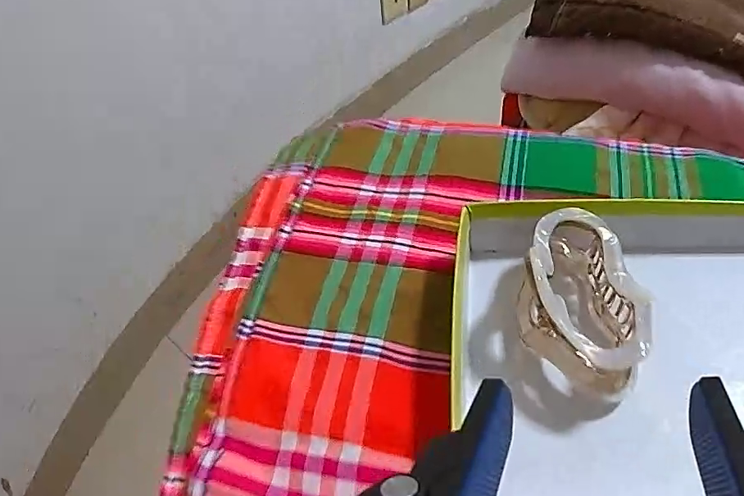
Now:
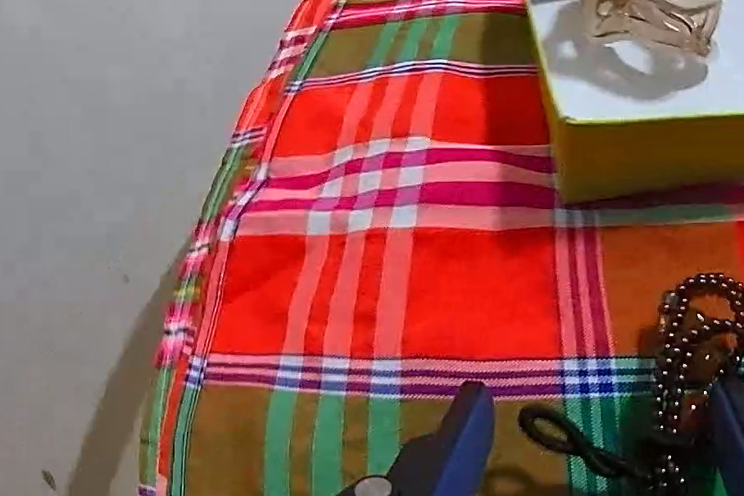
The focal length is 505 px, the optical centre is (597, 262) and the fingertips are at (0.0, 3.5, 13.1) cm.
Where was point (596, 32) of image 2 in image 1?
[525, 338]
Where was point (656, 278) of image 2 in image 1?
out of view
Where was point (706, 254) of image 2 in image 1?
out of view
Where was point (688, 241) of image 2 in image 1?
out of view
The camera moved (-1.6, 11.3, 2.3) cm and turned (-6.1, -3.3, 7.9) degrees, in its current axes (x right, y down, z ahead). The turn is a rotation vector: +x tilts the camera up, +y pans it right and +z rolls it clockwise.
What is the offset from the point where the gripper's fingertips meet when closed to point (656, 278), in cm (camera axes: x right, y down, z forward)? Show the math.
Same point in image 1: out of view, so can't triangulate
Depth by eye: about 14.7 cm
Right of the camera = (x - centre x) * depth / focal length = (656 - 597) * 14.7 / 505 = 1.7 cm
Down from the camera = (y - centre y) * depth / focal length = (278 - 262) * 14.7 / 505 = 0.5 cm
From the fingertips = (right, down, depth) - fingertips = (1.7, 0.5, 14.7) - (0.0, 3.5, 13.1) = (1.7, -3.0, 1.6) cm
Would the fingertips close on that exact spot? no
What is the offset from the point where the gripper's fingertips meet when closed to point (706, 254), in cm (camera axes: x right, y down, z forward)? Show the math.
Same point in image 1: out of view, so can't triangulate
Depth by eye: about 15.2 cm
Right of the camera = (x - centre x) * depth / focal length = (706 - 597) * 15.2 / 505 = 3.3 cm
Down from the camera = (y - centre y) * depth / focal length = (254 - 262) * 15.2 / 505 = -0.2 cm
From the fingertips = (right, down, depth) - fingertips = (3.3, -0.2, 15.2) - (0.0, 3.5, 13.1) = (3.3, -3.7, 2.1) cm
Would the fingertips close on that exact spot? no
